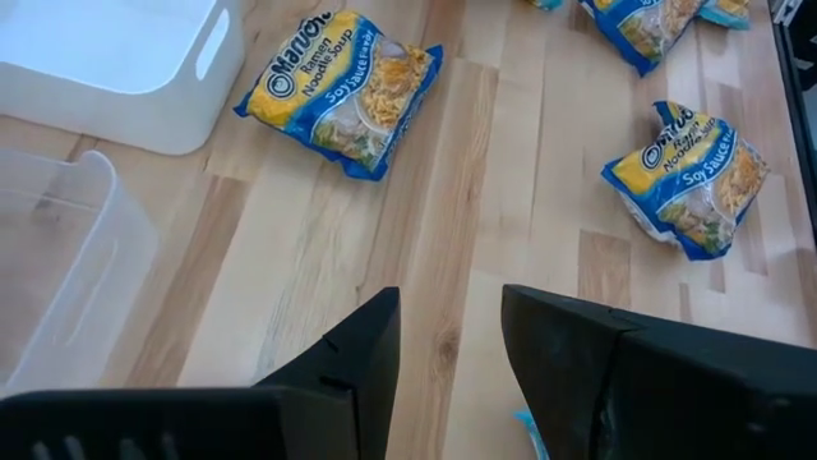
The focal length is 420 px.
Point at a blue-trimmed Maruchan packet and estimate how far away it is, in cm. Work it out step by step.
Pixel: (345, 82)
Endpoints: (280, 49), (410, 119)
Apparent span = sqrt((410 - 280)^2 + (119 - 49)^2) = 148 px
True span: about 11.3 cm
Distance = focal length * true span / apparent span = 420 * 11.3 / 148 = 32.1 cm
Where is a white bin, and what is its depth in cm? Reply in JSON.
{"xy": [120, 65], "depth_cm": 32.5}
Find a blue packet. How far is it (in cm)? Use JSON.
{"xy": [642, 24], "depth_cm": 41.2}
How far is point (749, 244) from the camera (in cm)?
37.2
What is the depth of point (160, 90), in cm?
24.1
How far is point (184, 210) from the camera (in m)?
0.30
